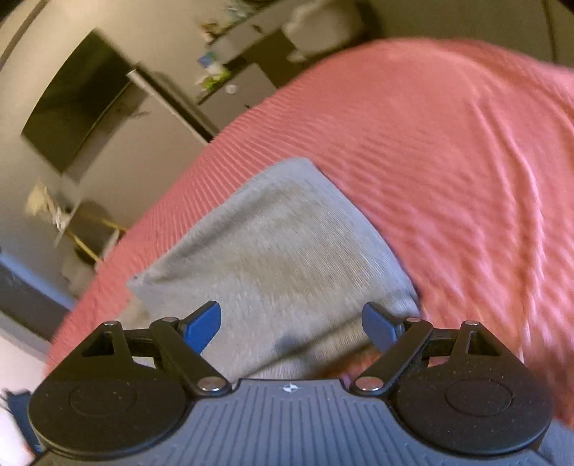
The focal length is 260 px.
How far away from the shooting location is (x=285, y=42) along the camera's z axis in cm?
124.0

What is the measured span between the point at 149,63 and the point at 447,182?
73.96 inches

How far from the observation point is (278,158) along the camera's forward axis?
0.399 metres

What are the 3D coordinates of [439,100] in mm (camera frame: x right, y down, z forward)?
(191, -177, 270)

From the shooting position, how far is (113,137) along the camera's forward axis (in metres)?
1.541

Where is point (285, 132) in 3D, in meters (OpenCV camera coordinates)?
(-0.010, -0.189, 0.448)

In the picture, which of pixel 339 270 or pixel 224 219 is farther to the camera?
pixel 224 219

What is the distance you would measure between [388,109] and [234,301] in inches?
12.17

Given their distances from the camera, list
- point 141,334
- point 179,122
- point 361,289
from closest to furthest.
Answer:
point 141,334
point 361,289
point 179,122

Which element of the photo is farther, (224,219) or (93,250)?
(93,250)

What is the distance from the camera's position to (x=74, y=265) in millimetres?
1720

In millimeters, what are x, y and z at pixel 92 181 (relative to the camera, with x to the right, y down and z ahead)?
(-1552, -444, 1625)

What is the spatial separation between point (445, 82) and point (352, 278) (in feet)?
1.038

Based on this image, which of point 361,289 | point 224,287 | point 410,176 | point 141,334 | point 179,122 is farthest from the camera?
point 179,122

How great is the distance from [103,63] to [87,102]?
0.290m

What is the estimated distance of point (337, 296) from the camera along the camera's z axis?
198 mm

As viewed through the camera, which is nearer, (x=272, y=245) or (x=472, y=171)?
(x=472, y=171)

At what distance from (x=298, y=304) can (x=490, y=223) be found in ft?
0.567

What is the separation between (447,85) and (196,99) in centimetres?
167.1

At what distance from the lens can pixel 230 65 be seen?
4.423ft

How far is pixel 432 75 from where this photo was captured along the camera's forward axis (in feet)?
1.001

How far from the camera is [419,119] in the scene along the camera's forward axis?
271 mm

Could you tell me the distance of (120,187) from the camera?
1.758m
